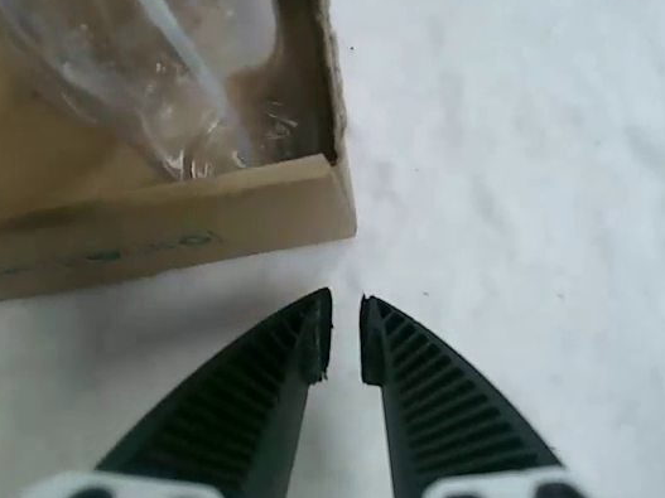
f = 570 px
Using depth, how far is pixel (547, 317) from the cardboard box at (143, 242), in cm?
Best guess: 12.1 cm.
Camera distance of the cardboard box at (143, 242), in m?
Its depth is about 0.157 m.
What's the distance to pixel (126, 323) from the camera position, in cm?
The depth is 19.2 cm.
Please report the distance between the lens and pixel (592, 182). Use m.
0.184 m from the camera.
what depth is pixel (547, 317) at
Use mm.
It's about 174 mm away.
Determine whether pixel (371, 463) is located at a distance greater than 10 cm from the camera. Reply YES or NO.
YES.
